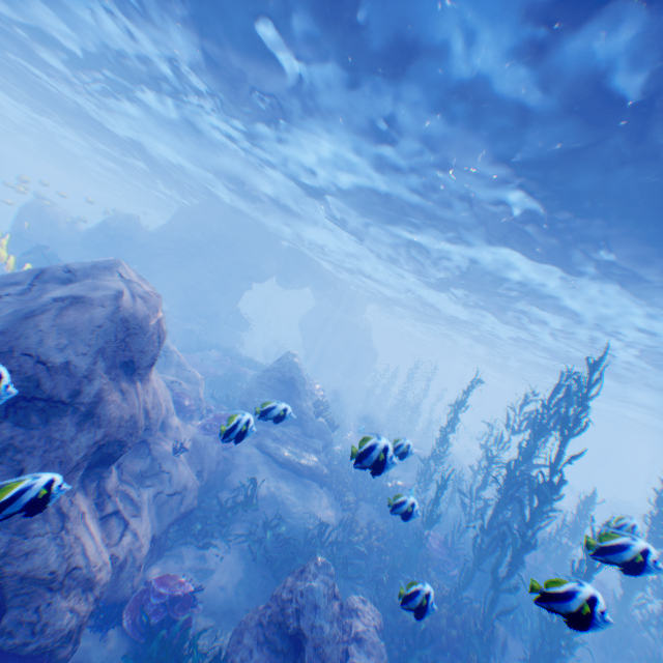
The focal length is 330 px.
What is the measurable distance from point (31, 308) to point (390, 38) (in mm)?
8843

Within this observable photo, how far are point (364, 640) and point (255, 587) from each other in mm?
3247

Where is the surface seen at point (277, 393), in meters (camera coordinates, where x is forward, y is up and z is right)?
(15.85, -2.95, -2.60)

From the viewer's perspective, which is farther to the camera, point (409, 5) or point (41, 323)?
point (409, 5)

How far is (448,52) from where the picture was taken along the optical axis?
7090mm

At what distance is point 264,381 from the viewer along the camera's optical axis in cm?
1614

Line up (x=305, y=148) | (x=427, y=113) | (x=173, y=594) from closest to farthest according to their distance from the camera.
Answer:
(x=173, y=594) → (x=427, y=113) → (x=305, y=148)

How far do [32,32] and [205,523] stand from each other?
21086 mm

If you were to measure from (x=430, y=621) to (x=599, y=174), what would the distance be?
12.5 meters

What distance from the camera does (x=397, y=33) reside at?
23.6 feet

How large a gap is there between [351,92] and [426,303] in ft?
71.8

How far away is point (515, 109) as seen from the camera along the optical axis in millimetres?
7664

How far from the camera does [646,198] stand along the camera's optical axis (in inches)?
331

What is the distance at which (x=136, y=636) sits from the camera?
5.99 m

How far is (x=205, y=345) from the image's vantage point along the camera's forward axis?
82.2ft

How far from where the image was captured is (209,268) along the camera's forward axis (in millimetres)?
29219

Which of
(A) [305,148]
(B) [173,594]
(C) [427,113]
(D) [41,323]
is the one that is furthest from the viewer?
(A) [305,148]

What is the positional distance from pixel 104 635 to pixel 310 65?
1344 centimetres

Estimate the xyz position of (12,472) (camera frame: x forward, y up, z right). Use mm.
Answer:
(4559, -1945, -4381)

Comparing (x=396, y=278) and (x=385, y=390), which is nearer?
(x=396, y=278)

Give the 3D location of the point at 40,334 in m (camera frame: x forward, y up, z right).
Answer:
(4.97, -0.04, -4.36)

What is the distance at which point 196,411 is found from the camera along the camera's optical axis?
40.4ft

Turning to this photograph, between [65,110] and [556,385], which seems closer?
[556,385]
